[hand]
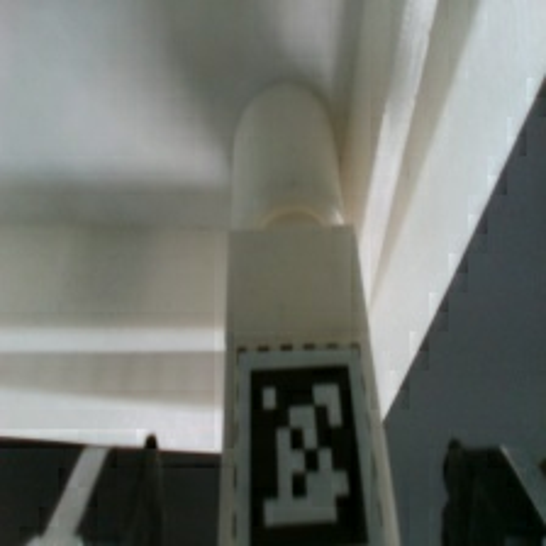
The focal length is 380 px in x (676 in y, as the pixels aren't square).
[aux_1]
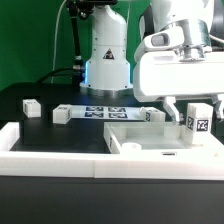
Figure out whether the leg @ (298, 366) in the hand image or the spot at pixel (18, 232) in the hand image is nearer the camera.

The leg @ (298, 366) in the hand image

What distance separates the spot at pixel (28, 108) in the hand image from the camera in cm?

~11.6cm

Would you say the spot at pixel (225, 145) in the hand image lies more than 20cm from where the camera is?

No

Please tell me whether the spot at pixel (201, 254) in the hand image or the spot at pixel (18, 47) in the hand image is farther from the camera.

The spot at pixel (201, 254) in the hand image

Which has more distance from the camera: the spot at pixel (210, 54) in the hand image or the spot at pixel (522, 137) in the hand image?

The spot at pixel (522, 137) in the hand image

